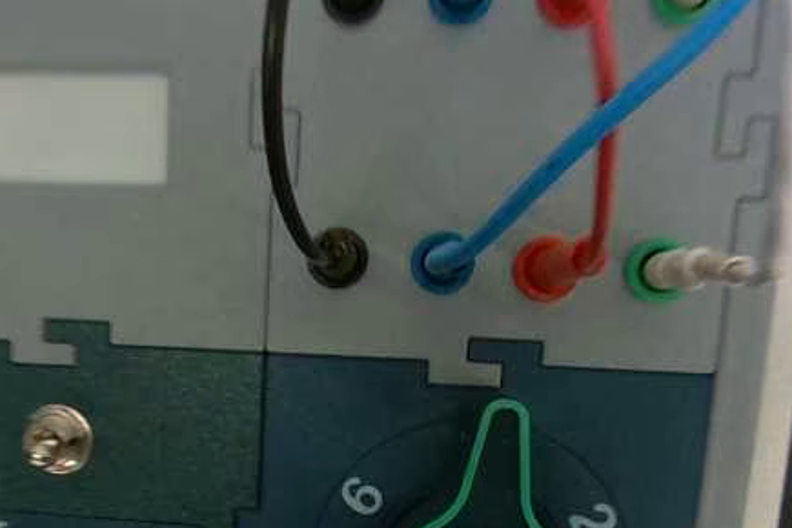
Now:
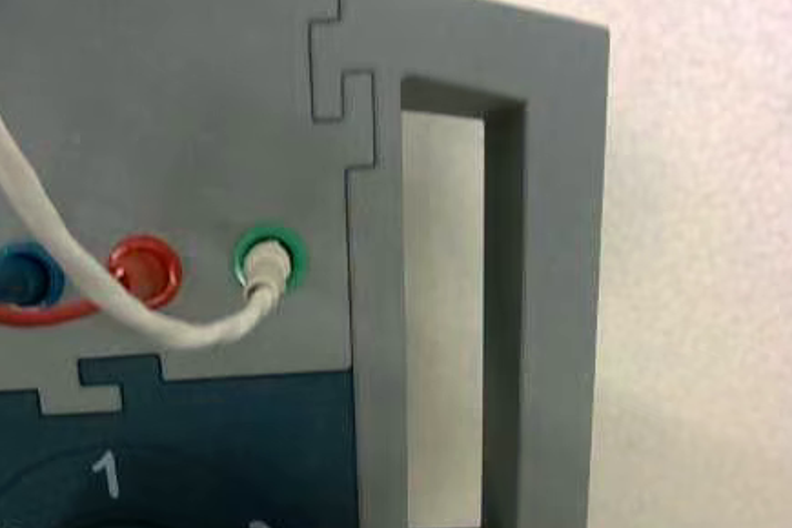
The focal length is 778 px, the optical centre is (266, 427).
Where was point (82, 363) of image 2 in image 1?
[473, 341]
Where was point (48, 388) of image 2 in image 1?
[437, 360]
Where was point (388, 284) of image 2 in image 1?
[761, 303]
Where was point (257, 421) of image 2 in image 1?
[620, 412]
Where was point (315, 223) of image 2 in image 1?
[705, 242]
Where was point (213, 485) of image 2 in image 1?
[569, 466]
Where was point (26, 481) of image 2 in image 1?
[399, 442]
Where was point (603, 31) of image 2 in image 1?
out of view
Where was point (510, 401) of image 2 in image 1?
out of view
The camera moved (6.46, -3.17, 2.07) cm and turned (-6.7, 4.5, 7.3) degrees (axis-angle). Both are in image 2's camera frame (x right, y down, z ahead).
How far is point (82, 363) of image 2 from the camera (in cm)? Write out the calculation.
Match in image 1: (473, 341)
Lens distortion: small
Corrected for the turn = (473, 341) rotated by (6.7, -4.5, -7.3) degrees = (394, 228)
Parallax in x = 394 − 82 = 312 px
Pixels from centre = 394 − 266 = 128 px
Depth = (focal length × move right − pixels from centre × move ahead) ÷ parallax = (778 × 6.46 − 128 × 2.07) ÷ 312 = (5025.88 − 264.96) ÷ 312 = 4760.92 ÷ 312 = 15.3 cm
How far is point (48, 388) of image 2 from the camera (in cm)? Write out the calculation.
Match in image 1: (437, 360)
Lens distortion: small
Corrected for the turn = (437, 360) rotated by (6.7, -4.5, -7.3) degrees = (361, 251)
Parallax in x = 361 − 48 = 313 px
Pixels from centre = 361 − 266 = 95 px
Depth = (focal length × move right − pixels from centre × move ahead) ÷ parallax = (778 × 6.46 − 95 × 2.07) ÷ 313 = (5025.88 − 196.65) ÷ 313 = 4829.23 ÷ 313 = 15.4 cm
